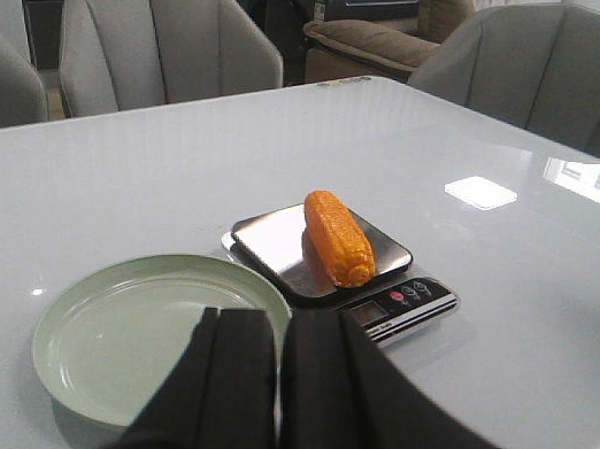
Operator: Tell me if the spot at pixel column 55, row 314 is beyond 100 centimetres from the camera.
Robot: No.
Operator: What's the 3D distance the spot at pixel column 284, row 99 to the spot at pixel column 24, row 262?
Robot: Approximately 60.6 centimetres.
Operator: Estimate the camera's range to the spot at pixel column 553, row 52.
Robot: Approximately 113.7 centimetres.
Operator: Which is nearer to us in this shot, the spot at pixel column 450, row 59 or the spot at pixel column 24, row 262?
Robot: The spot at pixel column 24, row 262.
